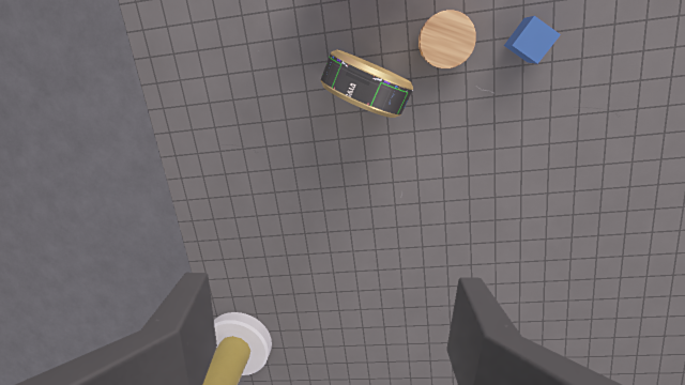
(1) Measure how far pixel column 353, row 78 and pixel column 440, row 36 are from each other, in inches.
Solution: 4.2
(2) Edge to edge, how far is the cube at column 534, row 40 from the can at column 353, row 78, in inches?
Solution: 3.8
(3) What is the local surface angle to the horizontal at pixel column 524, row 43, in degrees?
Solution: 0
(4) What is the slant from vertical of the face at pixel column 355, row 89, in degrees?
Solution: 82
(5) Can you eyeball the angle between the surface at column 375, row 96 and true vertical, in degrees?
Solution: 74
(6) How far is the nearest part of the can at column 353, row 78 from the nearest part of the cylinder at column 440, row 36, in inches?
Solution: 1.0
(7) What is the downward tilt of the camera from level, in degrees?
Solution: 70
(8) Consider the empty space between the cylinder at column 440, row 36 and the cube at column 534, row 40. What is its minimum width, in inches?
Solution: 1.3
